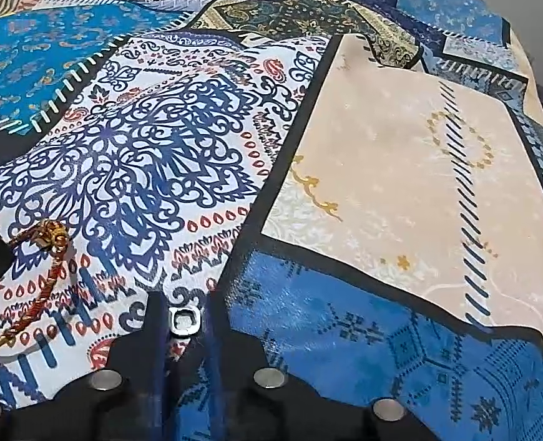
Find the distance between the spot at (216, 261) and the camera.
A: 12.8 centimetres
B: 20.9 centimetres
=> A
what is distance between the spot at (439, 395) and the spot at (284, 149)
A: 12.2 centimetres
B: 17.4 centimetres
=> A
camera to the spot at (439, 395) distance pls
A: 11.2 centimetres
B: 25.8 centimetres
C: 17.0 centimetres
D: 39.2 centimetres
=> A
